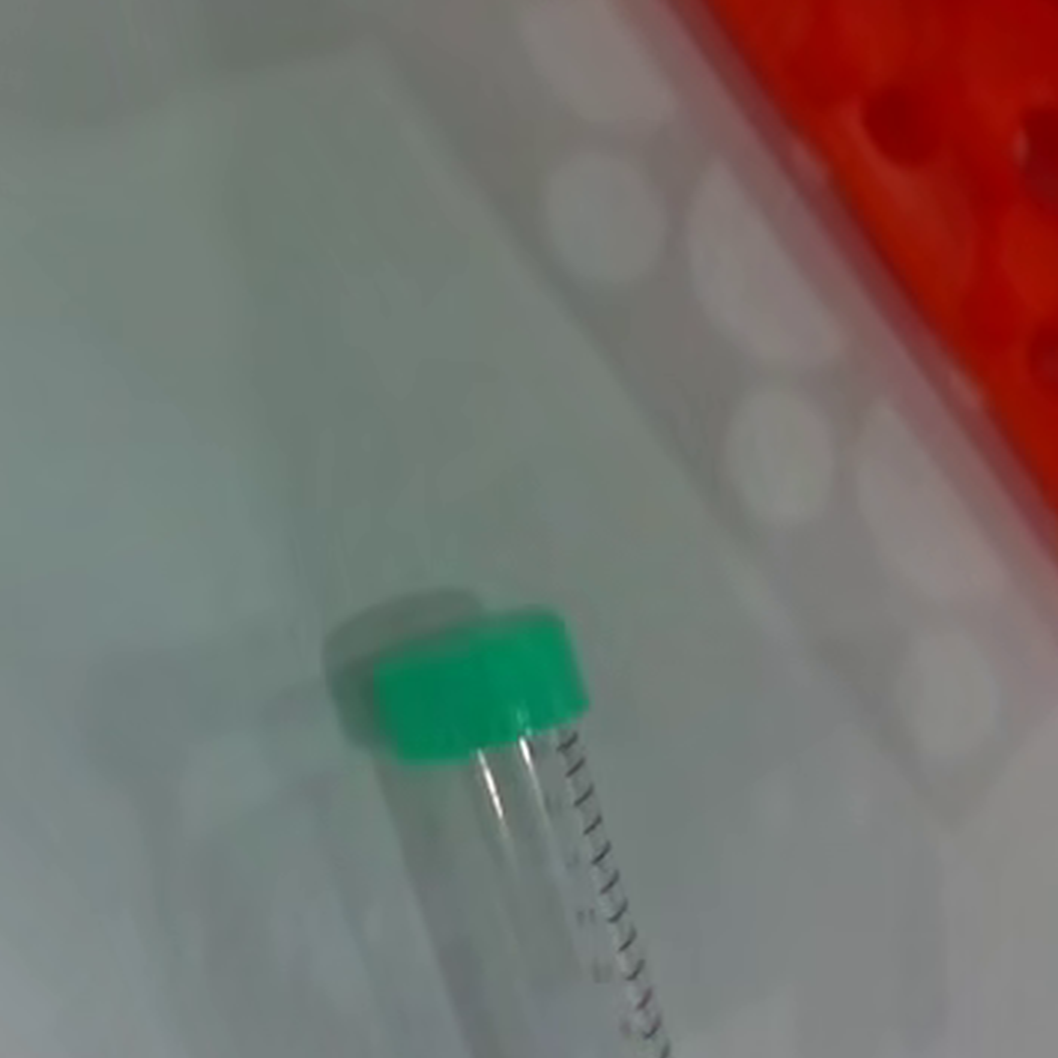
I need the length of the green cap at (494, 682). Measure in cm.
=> 2.1 cm, roughly.
